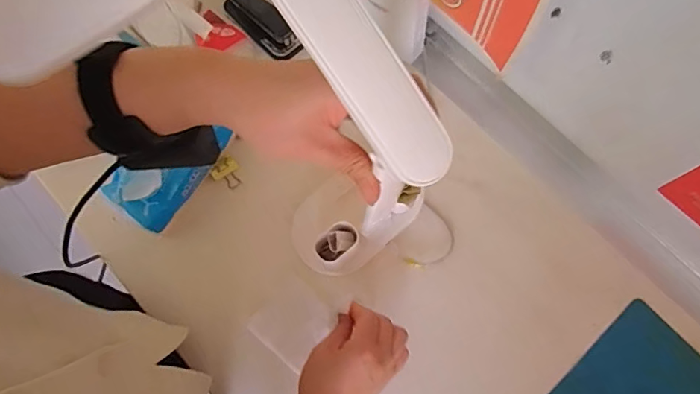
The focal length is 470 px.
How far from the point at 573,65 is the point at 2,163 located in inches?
19.20

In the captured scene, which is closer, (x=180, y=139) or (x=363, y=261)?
(x=180, y=139)

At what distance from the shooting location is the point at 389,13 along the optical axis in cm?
53.9

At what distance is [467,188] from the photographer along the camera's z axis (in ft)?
1.86

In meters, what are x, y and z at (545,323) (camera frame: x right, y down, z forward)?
(0.221, 0.143, 0.515)

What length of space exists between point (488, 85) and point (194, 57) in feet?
1.44

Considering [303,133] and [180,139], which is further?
[180,139]

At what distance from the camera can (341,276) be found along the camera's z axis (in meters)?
0.54

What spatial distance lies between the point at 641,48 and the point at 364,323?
359 mm

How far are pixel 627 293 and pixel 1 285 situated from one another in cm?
57.9

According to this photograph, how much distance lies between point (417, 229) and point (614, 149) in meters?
0.24

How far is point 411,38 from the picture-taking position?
554 mm

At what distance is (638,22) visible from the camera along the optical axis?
38.7cm

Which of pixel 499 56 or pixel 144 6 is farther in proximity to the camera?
pixel 499 56

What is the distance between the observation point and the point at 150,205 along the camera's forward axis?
53.5 cm

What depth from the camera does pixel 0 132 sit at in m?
0.32

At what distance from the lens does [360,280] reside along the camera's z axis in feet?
1.77

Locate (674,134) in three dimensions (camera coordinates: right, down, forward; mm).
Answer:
(307, -59, 419)

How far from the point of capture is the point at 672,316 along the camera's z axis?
52.0 cm

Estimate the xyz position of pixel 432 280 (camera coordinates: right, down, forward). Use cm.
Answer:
(9.6, 9.6, 53.5)

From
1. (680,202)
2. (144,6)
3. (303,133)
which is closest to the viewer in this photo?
(144,6)

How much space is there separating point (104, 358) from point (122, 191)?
0.908 feet

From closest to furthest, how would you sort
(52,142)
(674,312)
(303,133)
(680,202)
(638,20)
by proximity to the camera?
(303,133) → (52,142) → (638,20) → (680,202) → (674,312)
